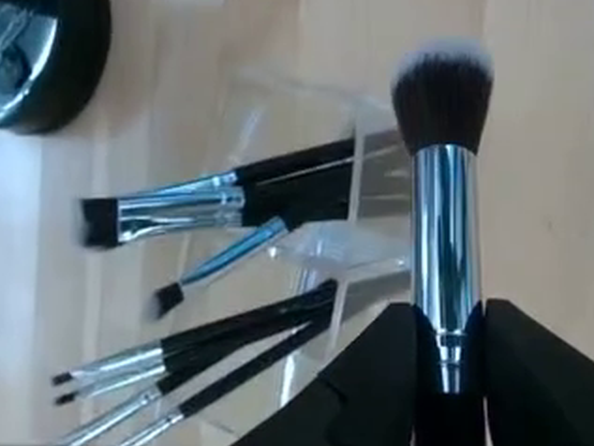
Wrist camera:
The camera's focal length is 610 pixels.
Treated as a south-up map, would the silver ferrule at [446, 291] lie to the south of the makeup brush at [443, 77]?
no
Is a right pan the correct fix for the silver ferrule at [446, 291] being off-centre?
yes
